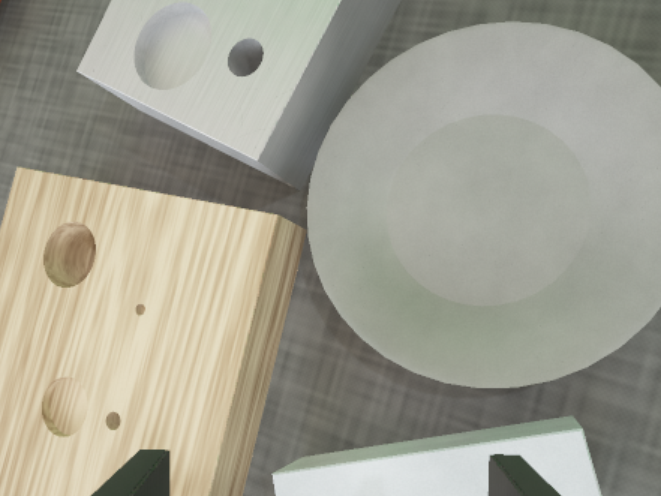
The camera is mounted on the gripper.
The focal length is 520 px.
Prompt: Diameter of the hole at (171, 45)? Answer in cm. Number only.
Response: 5

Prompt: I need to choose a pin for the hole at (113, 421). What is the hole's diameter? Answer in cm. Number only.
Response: 1

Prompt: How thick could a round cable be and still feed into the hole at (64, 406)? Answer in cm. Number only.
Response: 3

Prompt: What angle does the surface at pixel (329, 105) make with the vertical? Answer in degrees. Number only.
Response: 0

